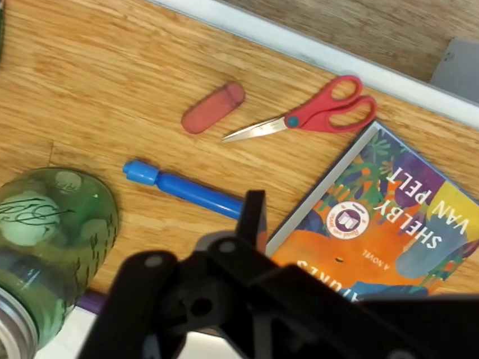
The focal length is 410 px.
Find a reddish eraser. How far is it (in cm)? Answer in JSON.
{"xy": [220, 102], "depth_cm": 33.8}
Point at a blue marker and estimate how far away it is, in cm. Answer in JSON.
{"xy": [141, 171], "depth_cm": 35.2}
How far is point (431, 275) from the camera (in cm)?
38.8
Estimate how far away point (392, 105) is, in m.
0.362
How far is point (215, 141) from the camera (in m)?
0.362
